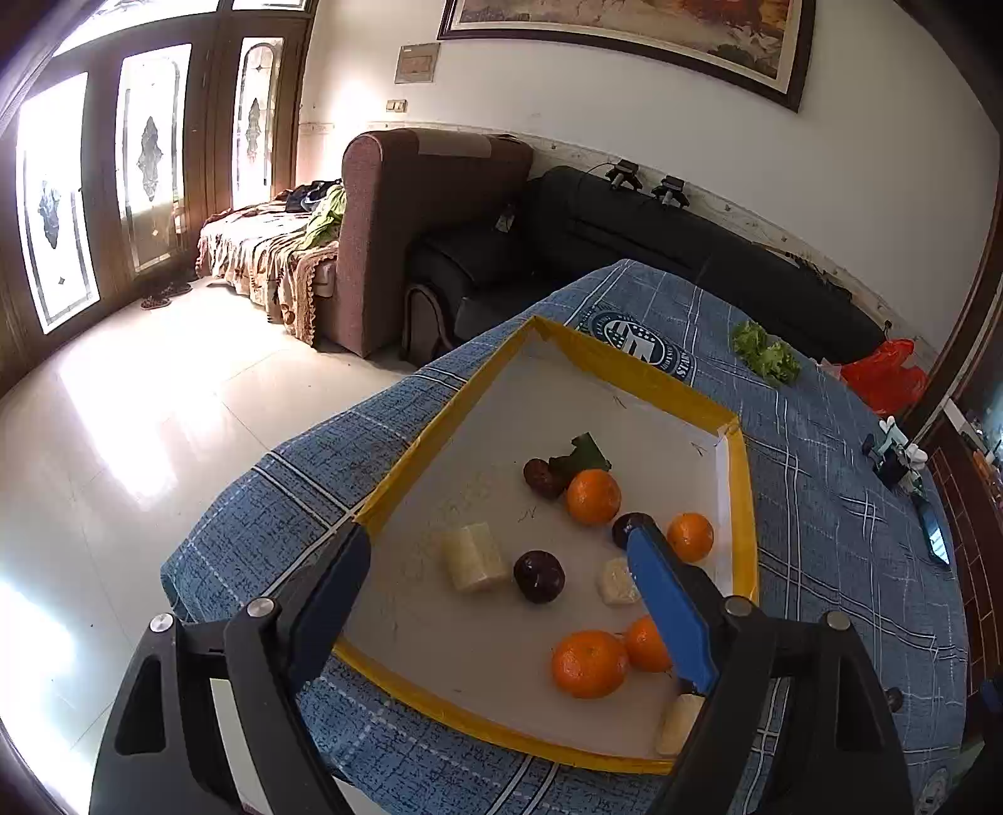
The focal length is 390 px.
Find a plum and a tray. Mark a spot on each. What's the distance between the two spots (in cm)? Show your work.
Plum: at (538, 573), depth ≈ 19.1 cm
Tray: at (468, 660), depth ≈ 16.8 cm
Gap across the image ≈ 5.4 cm
Depth gap = 19.1 − 16.8 = 2.3 cm
Total distance = √(gap across the image² + depth gap²) = √(5.4² + 2.3²) = 5.9 cm
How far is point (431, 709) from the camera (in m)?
0.118
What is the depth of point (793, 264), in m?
1.228
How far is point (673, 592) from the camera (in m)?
0.079
